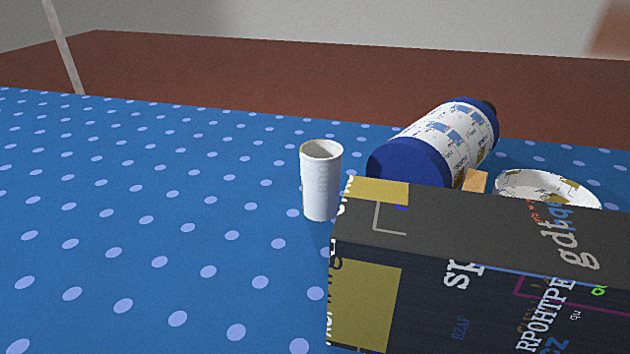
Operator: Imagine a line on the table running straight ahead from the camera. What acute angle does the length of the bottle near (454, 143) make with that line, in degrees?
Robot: Roughly 40 deg
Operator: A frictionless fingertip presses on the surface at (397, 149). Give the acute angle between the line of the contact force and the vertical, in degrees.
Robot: Roughly 90 deg
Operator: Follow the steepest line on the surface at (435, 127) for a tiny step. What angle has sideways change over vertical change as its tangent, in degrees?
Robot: Roughly 87 deg
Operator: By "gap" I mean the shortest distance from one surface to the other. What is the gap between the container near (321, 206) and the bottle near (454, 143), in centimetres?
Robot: Roughly 2.4 cm
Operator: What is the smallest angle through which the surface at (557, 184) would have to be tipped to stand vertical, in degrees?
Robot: Roughly 5 deg
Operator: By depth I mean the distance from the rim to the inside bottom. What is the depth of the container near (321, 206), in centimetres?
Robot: Roughly 5.8 cm
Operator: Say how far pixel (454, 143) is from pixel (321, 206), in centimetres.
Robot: Roughly 11.8 cm
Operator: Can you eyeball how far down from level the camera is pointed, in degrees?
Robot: Roughly 33 deg
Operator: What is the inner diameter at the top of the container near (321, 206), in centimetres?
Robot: Roughly 3.1 cm
